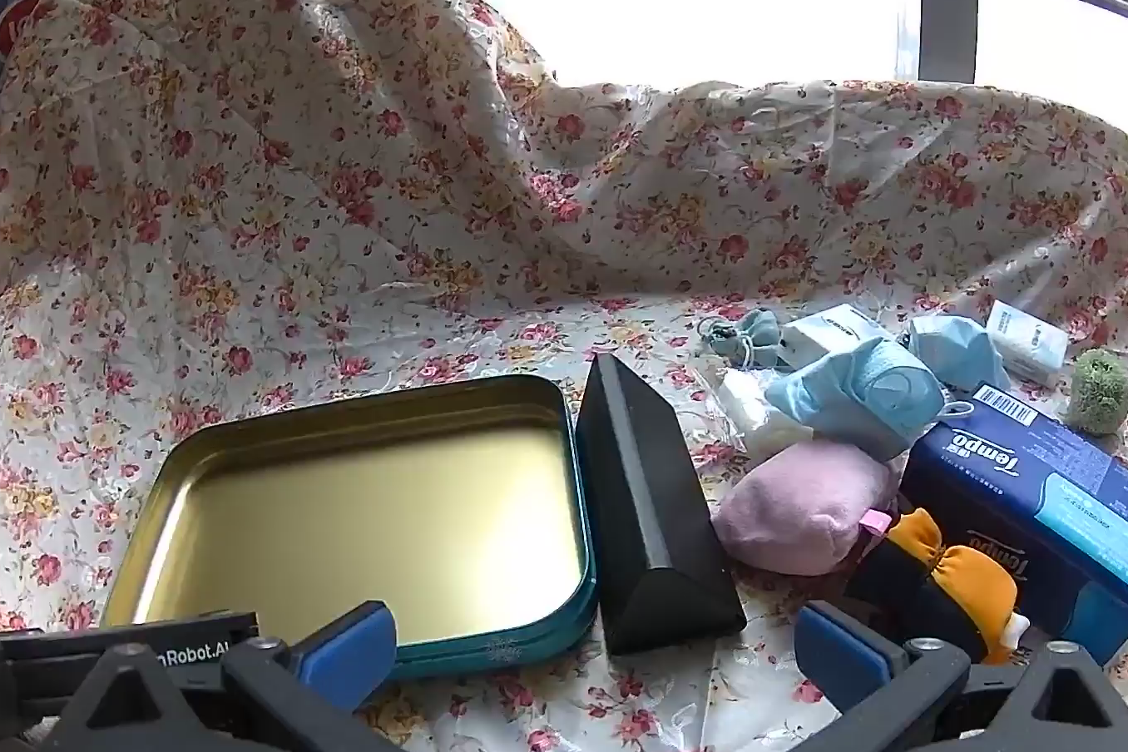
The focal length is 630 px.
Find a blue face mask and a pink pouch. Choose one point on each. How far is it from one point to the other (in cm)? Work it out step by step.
Blue face mask: at (873, 397), depth ≈ 28.9 cm
Pink pouch: at (799, 512), depth ≈ 27.0 cm
Difference in the image plane ≈ 7.1 cm
Depth difference = 28.9 − 27.0 = 1.9 cm
Distance = √(difference in the image plane² + depth difference²) = √(7.1² + 1.9²) = 7.3 cm
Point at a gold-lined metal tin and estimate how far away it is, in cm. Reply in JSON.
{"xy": [439, 505], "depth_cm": 37.1}
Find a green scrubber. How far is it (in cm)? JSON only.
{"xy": [1100, 385], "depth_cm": 33.6}
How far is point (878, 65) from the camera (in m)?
0.63
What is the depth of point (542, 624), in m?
0.27
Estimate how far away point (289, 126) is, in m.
0.46
